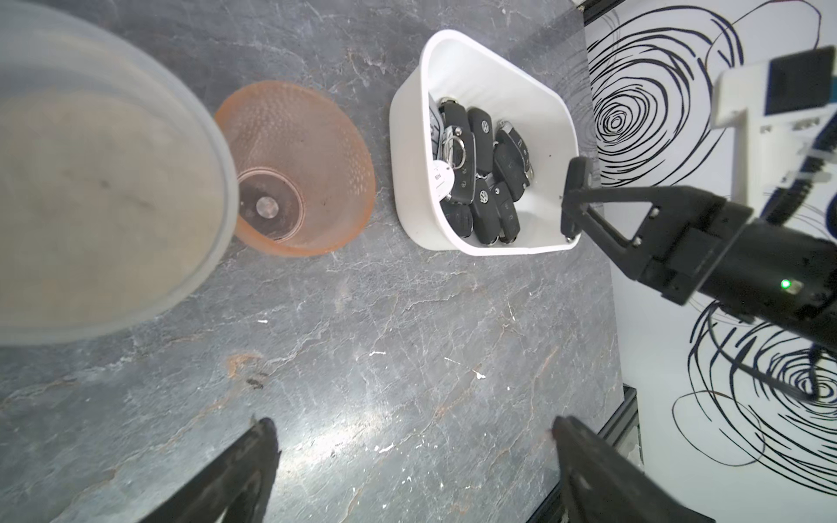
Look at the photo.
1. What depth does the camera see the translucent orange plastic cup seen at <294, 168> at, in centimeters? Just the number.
19.3
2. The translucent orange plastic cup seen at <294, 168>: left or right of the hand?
left
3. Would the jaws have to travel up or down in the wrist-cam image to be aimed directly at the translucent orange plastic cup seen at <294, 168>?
up
